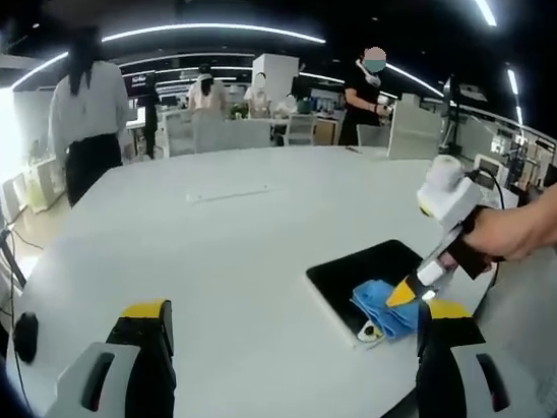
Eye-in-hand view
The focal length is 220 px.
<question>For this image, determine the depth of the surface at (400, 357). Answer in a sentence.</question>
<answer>The depth of the surface at (400, 357) is 7.6 inches.</answer>
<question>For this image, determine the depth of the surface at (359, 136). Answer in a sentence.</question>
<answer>The depth of the surface at (359, 136) is 59.1 inches.</answer>
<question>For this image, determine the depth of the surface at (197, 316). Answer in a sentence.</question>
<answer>The depth of the surface at (197, 316) is 10.5 inches.</answer>
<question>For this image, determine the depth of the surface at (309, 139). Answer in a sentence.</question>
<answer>The depth of the surface at (309, 139) is 112.5 inches.</answer>
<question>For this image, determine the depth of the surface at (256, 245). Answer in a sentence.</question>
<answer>The depth of the surface at (256, 245) is 17.1 inches.</answer>
